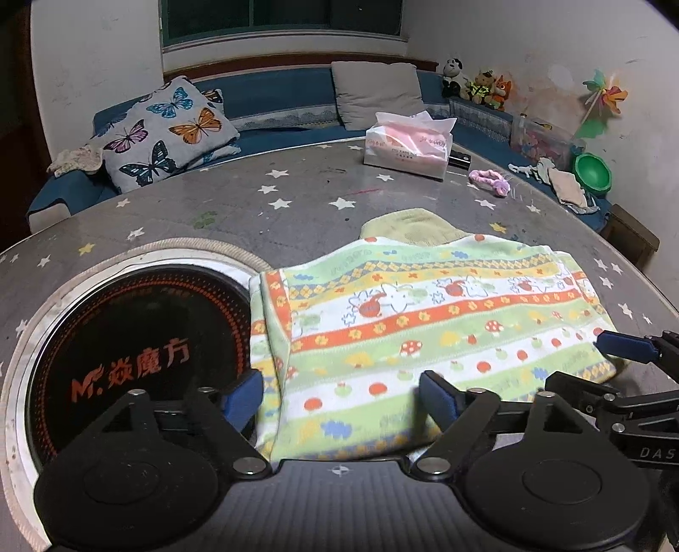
1. Give the depth of the point at x=592, y=160 relative to the camera. Report lengths in millimeters.
1202 millimeters
2. In this picture, how far from the camera is the point at x=154, y=295 (millimeters)?
246 millimeters
3. From this vantage point, how far off is the point at x=426, y=185 (millimeters)?
401 millimeters
4. how far is it the point at x=276, y=276 to the point at x=426, y=185
Report lengths in millimeters.
272 millimeters
5. Relative to the point at x=357, y=265, how far back does the point at x=230, y=67 sit (millimeters)?
1251 millimeters
6. Give the depth of the point at x=276, y=276 relative to the camera. Report lengths in millimeters.
231 millimeters
7. Tell me how far into the scene the point at x=478, y=249 sits, measured from the camera. Report lengths in millimeters.
266 millimeters
